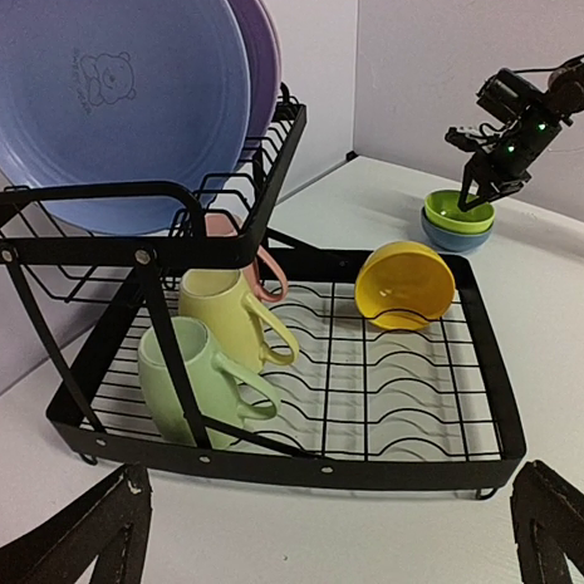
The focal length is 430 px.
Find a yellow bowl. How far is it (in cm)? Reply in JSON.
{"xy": [403, 285], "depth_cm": 48.3}
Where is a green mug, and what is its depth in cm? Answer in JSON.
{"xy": [214, 376], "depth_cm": 30.8}
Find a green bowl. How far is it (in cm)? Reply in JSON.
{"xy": [442, 212], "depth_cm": 67.3}
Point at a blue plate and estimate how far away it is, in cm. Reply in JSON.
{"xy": [99, 81], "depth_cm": 21.8}
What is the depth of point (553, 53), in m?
0.653
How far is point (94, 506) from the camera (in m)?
0.069
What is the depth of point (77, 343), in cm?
47.3
